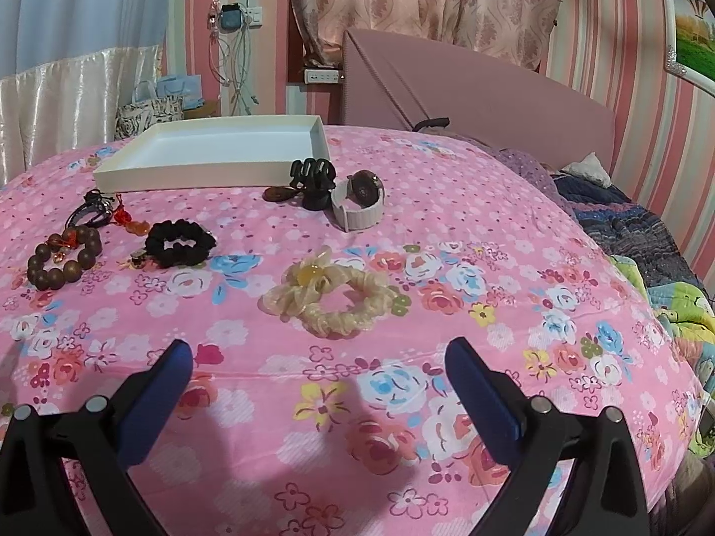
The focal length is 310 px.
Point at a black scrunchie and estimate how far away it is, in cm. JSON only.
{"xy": [168, 231], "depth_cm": 25.7}
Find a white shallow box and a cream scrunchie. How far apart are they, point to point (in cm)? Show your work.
White shallow box: at (231, 151), depth ≈ 46.6 cm
Cream scrunchie: at (315, 276), depth ≈ 20.9 cm
Offset across the image ≈ 22.4 cm
Depth offset = 46.6 − 20.9 = 25.7 cm
Distance = √(offset across the image² + depth offset²) = √(22.4² + 25.7²) = 34.1 cm
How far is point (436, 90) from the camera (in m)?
1.14
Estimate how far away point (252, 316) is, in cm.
20.3
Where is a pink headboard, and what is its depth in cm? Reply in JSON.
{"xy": [400, 81], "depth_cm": 111.1}
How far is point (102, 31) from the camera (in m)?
0.51
